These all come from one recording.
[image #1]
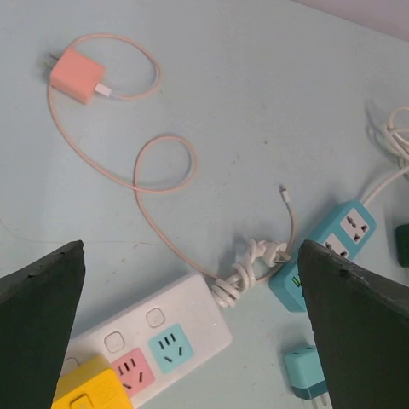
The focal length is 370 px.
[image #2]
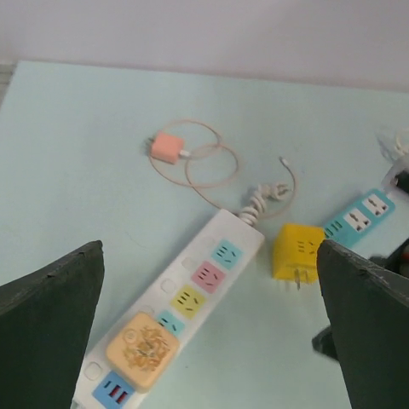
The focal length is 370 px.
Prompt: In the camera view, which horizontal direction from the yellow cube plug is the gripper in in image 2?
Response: left

